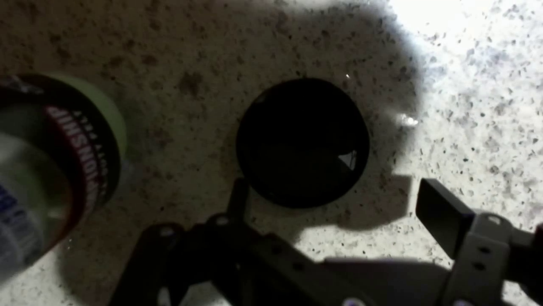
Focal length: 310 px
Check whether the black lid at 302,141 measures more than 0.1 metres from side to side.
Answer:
No
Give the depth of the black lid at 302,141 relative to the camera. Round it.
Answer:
The camera is 0.18 metres from the black lid at 302,141.
